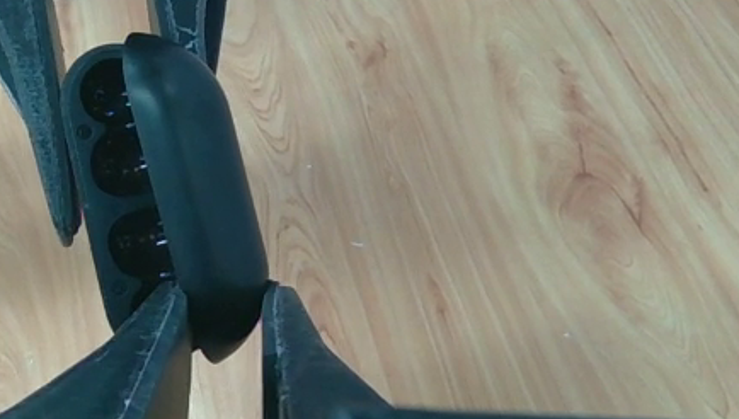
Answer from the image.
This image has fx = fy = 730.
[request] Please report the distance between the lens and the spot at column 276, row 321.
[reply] That's 11.5 cm.
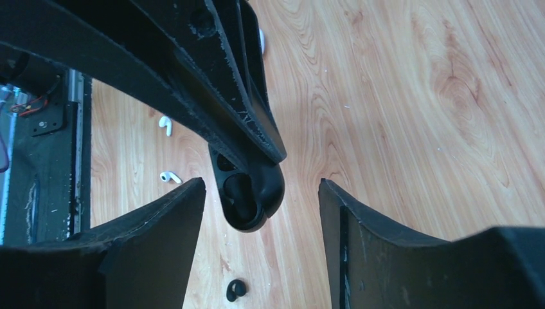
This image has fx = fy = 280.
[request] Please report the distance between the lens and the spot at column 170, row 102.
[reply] That's 10.5 cm.
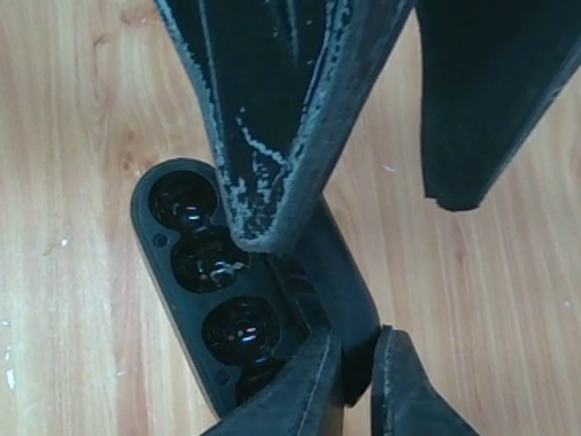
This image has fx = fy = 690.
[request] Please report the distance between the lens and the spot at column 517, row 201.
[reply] That's 38.7 cm.
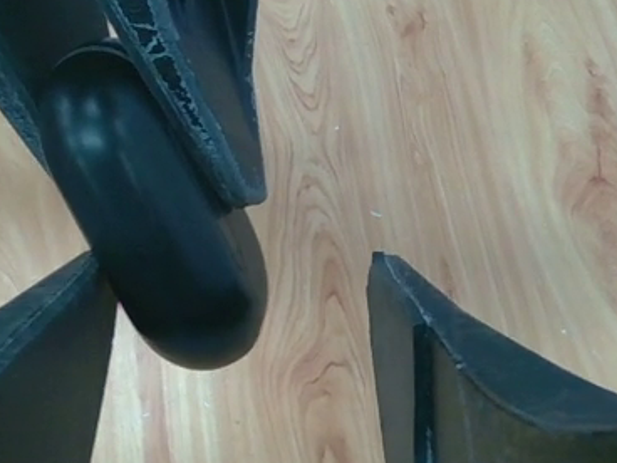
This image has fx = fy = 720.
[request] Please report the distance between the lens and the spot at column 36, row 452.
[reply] That's 9.8 cm.
